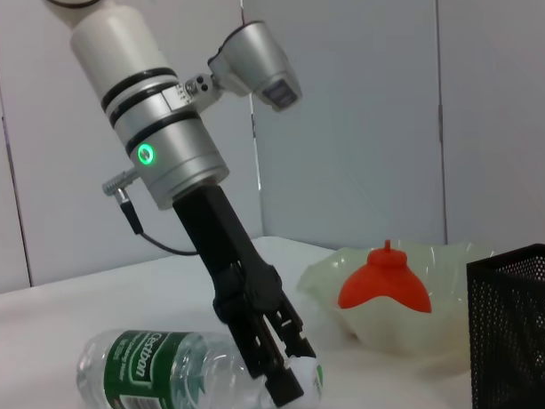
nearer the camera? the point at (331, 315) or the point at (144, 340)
That would be the point at (144, 340).
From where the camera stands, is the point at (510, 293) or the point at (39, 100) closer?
The nearer one is the point at (510, 293).
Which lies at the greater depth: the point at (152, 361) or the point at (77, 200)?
the point at (77, 200)
